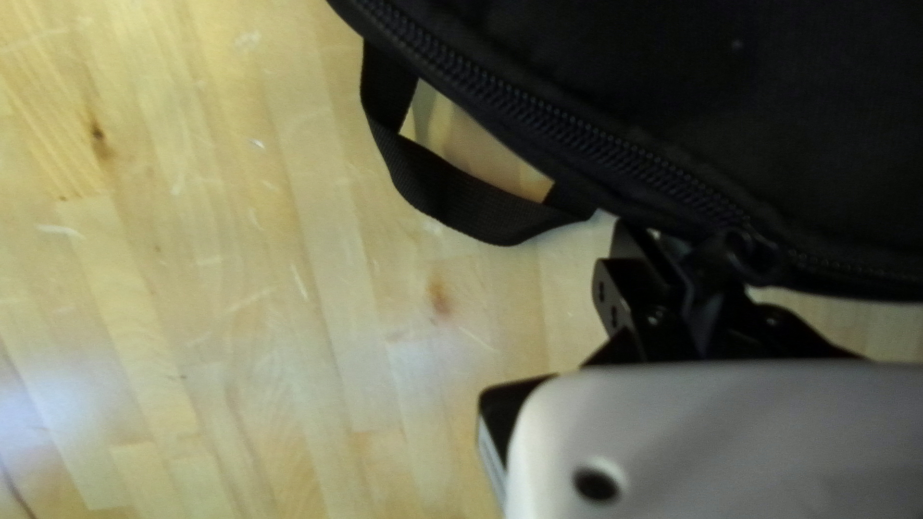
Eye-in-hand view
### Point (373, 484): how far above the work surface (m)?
0.00 meters

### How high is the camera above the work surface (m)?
0.24 meters

